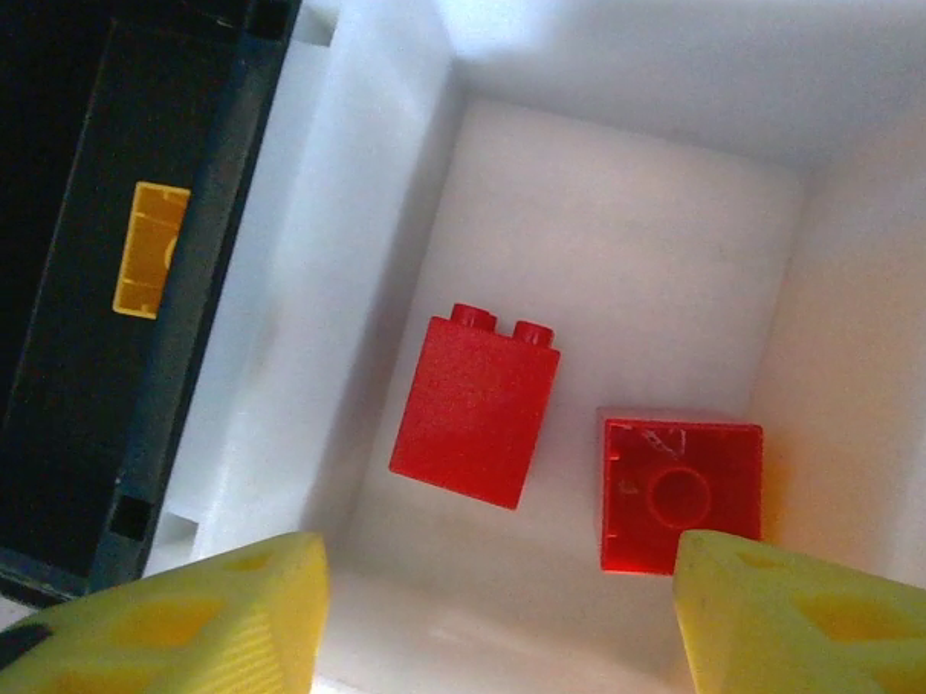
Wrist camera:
Query: When packing items in order from the camera's right side to its left side, would the gripper be packed after the yellow brick seen at column 153, row 249?
Result: No
Query: Is it true that the yellow brick seen at column 153, row 249 is anywhere but the left half of the image?
Result: No
